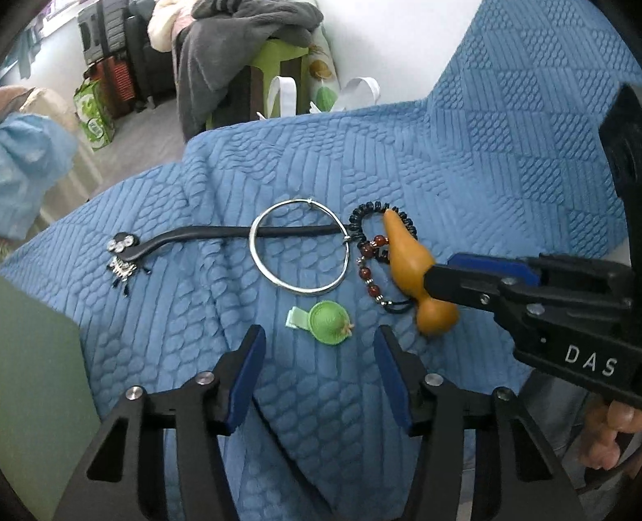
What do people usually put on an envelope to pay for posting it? A postage stamp
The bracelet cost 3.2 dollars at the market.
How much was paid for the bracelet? The bracelet cost 3.2 dollars.
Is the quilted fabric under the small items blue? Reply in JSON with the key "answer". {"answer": "yes"}
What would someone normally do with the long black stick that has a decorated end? It looks like a hair stick, which is normally used to hold hair up in a bun.
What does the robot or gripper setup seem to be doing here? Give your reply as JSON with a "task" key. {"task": "handling small accessories laid out on a quilted cover"}
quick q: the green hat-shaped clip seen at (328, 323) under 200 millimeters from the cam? yes
